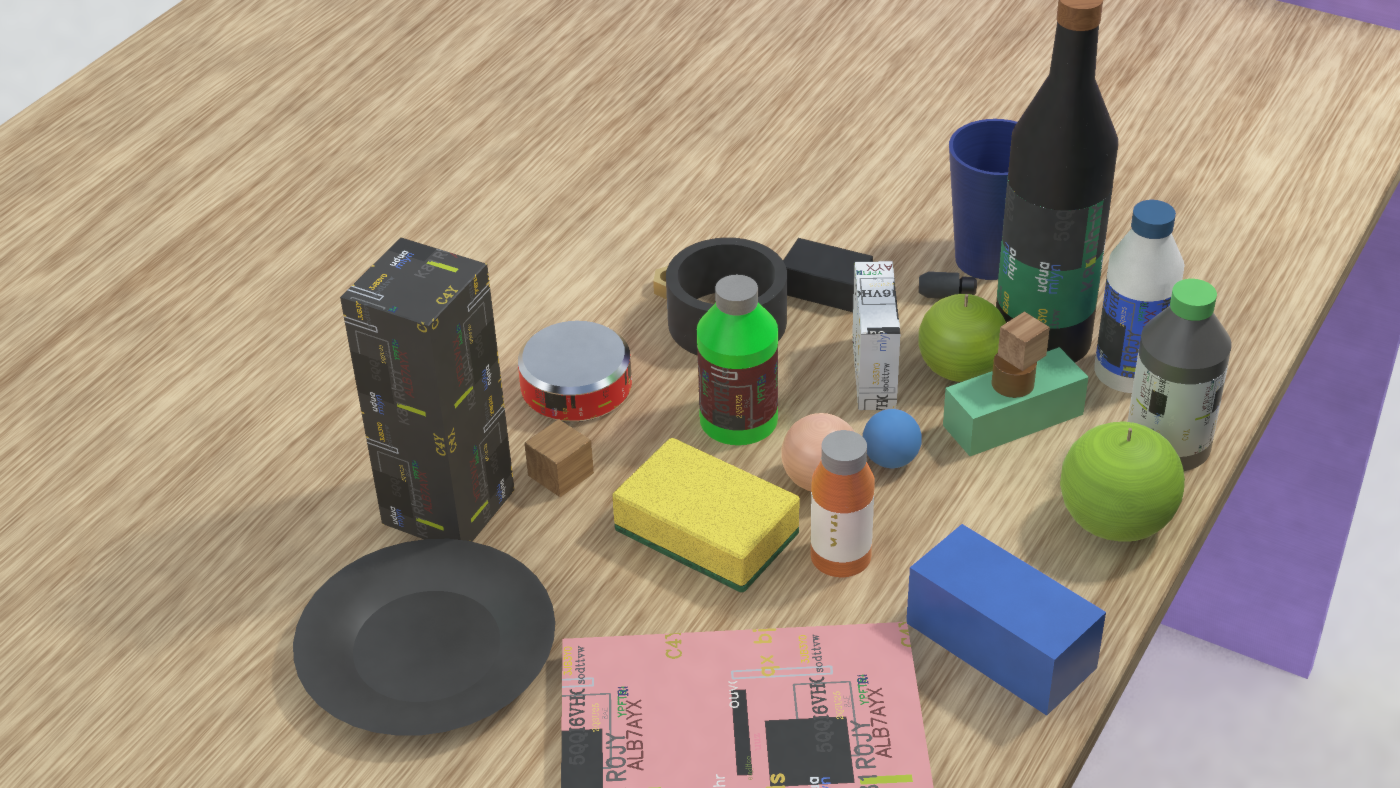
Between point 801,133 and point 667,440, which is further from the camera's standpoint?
point 801,133

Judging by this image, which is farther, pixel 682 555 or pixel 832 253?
pixel 832 253

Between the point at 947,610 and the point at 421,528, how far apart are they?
1.228 feet

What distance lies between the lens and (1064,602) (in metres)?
1.284

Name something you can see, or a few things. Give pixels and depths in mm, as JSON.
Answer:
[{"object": "bottle", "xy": [1136, 290], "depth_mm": 1450}, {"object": "ball", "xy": [892, 438], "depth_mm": 1430}]

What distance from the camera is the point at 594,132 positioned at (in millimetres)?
1792

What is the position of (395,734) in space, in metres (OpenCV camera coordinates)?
(-0.192, 0.215, 1.265)

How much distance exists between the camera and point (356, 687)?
1307 mm

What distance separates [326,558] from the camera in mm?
1405

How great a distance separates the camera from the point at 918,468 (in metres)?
1.458

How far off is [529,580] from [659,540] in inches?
3.76

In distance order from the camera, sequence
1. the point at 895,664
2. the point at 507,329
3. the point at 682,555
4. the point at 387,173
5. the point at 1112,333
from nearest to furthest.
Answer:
1. the point at 895,664
2. the point at 682,555
3. the point at 1112,333
4. the point at 507,329
5. the point at 387,173

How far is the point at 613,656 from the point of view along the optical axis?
1.312 m

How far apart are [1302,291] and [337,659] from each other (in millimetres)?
812

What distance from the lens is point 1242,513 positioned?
2343 mm

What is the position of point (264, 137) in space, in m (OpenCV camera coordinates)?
(-0.391, -0.230, 1.800)

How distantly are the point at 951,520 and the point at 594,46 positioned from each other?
0.696 metres

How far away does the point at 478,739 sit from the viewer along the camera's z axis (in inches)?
50.46
